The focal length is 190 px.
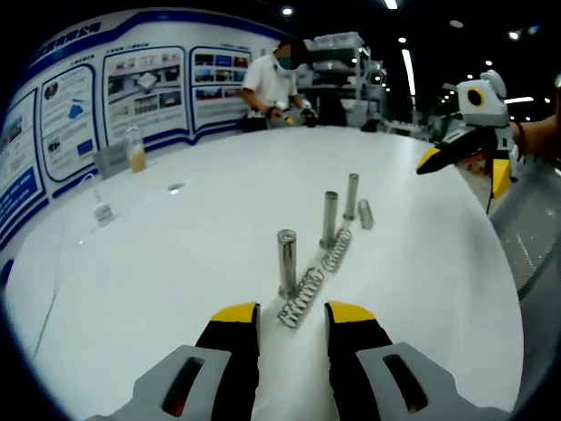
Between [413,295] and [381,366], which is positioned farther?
[413,295]

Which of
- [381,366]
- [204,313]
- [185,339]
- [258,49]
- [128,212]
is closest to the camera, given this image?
[381,366]

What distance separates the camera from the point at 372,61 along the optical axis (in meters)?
2.38

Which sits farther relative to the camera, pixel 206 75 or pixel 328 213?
pixel 206 75

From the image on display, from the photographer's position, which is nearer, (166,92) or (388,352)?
(388,352)

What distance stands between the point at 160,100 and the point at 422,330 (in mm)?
2315

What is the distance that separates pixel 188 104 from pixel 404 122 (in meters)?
4.86

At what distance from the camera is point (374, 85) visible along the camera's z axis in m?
2.62

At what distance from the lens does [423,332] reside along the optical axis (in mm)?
90

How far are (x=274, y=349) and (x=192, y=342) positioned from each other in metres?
0.06

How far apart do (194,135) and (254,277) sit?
90.07 inches

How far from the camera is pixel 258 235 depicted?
213 millimetres

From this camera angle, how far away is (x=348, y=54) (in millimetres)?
1799

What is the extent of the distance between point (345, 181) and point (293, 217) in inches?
6.38

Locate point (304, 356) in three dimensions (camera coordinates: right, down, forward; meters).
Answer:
(0.014, 0.093, 0.096)

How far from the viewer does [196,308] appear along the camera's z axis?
0.13 m

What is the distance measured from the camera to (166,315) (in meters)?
0.12

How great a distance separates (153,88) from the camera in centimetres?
134.9

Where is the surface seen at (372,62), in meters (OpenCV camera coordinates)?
(1.610, -2.691, 2.383)

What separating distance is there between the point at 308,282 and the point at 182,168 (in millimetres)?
509

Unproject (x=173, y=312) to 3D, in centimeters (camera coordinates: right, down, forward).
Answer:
(-8.9, 8.3, 12.3)

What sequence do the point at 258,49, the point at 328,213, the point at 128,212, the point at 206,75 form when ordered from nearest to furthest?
1. the point at 328,213
2. the point at 128,212
3. the point at 206,75
4. the point at 258,49

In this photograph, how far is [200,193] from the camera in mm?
330
